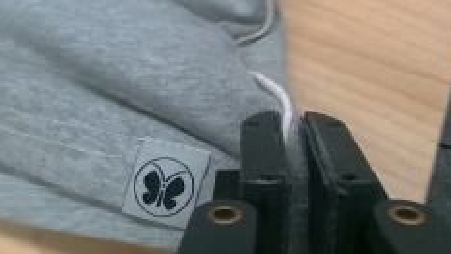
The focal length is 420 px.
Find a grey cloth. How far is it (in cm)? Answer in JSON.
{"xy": [64, 26], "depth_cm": 15.9}
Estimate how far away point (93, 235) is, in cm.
12.8
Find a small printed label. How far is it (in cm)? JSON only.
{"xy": [173, 163], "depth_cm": 13.4}
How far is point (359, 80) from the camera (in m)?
0.182
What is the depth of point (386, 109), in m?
0.178
